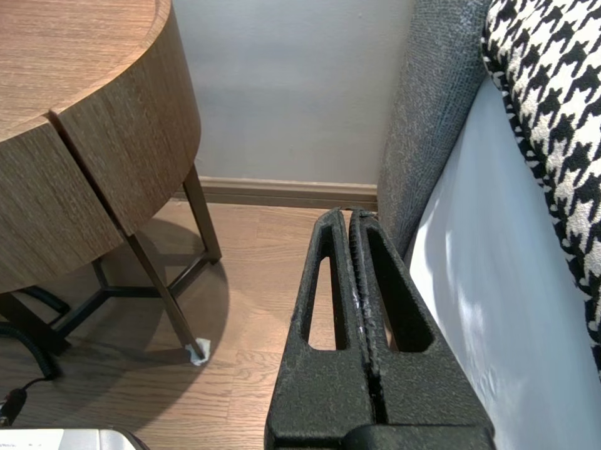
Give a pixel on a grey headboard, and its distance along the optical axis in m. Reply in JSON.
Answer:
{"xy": [429, 113], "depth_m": 0.364}

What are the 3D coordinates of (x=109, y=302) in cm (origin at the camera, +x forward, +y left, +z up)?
(95.0, 45.3, -18.5)

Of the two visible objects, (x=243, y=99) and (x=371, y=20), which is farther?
(x=243, y=99)

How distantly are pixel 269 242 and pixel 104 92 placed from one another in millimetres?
783

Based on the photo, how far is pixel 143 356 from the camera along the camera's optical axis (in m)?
0.864

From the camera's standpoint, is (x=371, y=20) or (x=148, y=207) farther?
(x=371, y=20)

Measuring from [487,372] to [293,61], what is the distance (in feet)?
1.785

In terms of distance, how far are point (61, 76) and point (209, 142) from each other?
55.7 cm

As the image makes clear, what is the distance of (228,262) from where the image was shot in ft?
3.373

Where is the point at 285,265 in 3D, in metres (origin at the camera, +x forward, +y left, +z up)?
(1.016, 0.040, -0.102)

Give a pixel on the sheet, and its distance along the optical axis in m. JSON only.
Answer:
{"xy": [479, 282], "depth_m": 0.282}

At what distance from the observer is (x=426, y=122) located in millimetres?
373

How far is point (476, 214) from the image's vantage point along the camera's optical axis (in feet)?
0.954

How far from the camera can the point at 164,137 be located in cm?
37.0

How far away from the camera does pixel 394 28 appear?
0.572 m

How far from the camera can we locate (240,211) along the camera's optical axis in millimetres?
1117

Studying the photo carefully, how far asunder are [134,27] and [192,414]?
702 millimetres

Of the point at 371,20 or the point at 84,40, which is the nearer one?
the point at 84,40

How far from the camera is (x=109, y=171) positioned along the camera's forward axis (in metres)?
0.334
